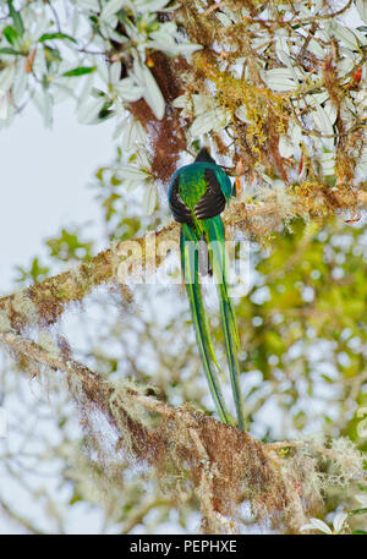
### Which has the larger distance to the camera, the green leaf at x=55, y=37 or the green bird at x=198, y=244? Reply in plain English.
Comparing how far the green leaf at x=55, y=37 and the green bird at x=198, y=244 are from the camera, the farther is the green bird.

